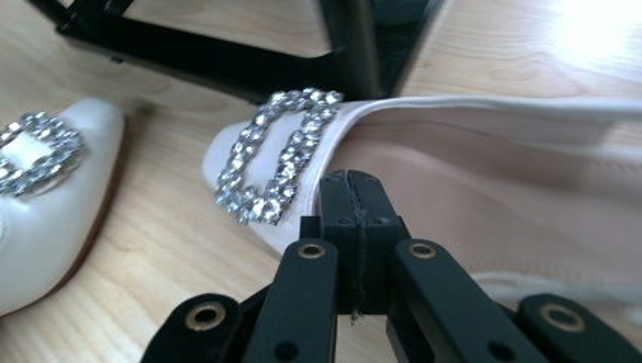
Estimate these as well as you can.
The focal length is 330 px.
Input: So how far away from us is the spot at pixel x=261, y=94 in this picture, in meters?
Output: 0.17 meters.
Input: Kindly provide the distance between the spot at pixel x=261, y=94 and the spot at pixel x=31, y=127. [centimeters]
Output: 12 centimeters.
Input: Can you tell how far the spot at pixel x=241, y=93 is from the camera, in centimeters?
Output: 18 centimeters.
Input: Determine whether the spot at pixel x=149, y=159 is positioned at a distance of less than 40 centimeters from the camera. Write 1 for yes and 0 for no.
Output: 1
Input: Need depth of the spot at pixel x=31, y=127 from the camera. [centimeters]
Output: 17 centimeters.
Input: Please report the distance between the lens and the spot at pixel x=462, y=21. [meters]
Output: 0.17 meters.
